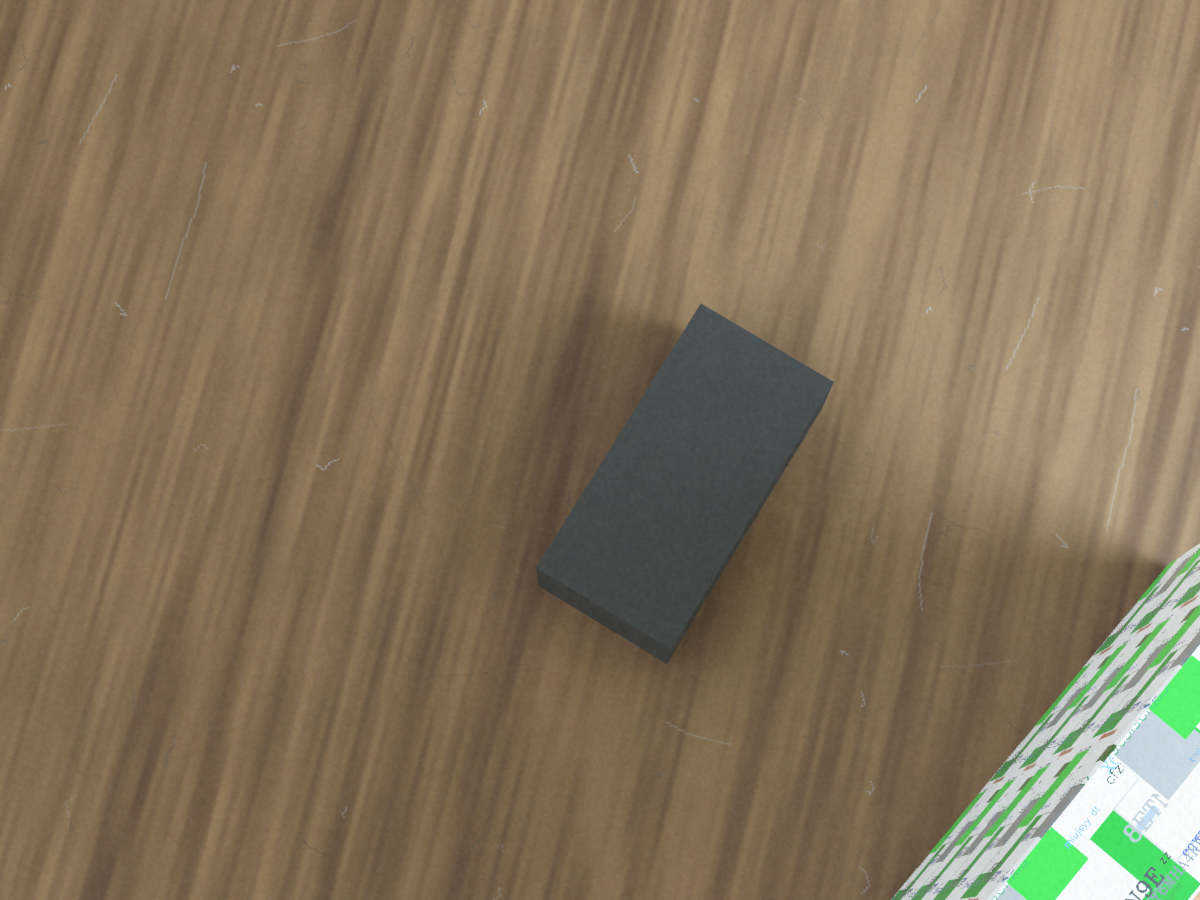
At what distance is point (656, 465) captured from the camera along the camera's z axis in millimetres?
760

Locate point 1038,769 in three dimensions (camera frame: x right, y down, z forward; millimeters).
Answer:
(122, 89, 675)

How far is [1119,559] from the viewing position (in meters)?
0.794

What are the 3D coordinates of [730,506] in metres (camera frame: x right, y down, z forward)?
(0.041, 0.018, 0.757)

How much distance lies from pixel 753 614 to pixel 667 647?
5.1 centimetres

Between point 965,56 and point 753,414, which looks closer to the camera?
point 753,414

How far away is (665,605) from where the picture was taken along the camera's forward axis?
75.1 centimetres

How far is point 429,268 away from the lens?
2.664 feet

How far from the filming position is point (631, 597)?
751 millimetres

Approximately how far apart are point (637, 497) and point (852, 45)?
7.26 inches

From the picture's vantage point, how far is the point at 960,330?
80.9cm

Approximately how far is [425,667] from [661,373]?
0.402 feet

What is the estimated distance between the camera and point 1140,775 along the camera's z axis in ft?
1.868

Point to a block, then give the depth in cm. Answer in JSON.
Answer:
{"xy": [683, 483], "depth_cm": 75.8}

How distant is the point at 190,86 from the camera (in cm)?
82.4

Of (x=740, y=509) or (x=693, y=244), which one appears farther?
(x=693, y=244)

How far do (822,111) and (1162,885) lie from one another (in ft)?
1.123

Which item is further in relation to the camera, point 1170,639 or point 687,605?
point 687,605
